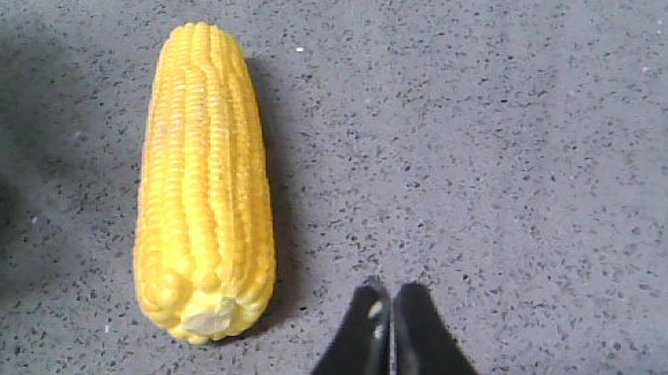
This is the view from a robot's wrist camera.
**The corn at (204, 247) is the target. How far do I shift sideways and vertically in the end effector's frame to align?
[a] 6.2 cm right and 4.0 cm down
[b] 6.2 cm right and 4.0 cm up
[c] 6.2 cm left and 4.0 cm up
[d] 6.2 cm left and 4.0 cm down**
[d] 6.2 cm left and 4.0 cm down

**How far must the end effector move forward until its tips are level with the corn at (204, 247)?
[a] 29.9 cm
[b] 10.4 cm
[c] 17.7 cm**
[b] 10.4 cm

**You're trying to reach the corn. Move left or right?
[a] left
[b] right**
[a] left

